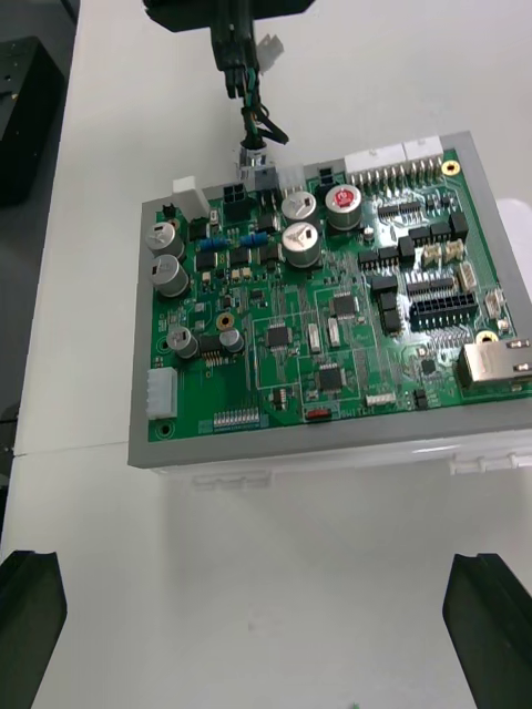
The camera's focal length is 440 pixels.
Prompt: For my depth test, please say which of the harness at column 249, row 122 and the surface at column 47, row 26 is the farther object. Answer in a sentence.
Response: The surface at column 47, row 26 is deeper.

Prompt: Give me the depth of the surface at column 370, row 294. Answer in millimeters. Answer in a sentence.
Response: The depth is 209 mm.

Prompt: If I'm looking through this camera, how far away is the board at column 320, row 320, in millimeters? Tell me briefly.
Response: Depth: 210 mm.

Prompt: What is the true 3D distance from the harness at column 249, row 122 to the board at column 320, row 320, in millimeters? Answer in a sentence.
Response: That's roughly 208 mm.

Prompt: Which is more close to camera, the surface at column 54, row 540 or the surface at column 391, row 614? Answer in a sentence.
Response: The surface at column 391, row 614 sits closer.

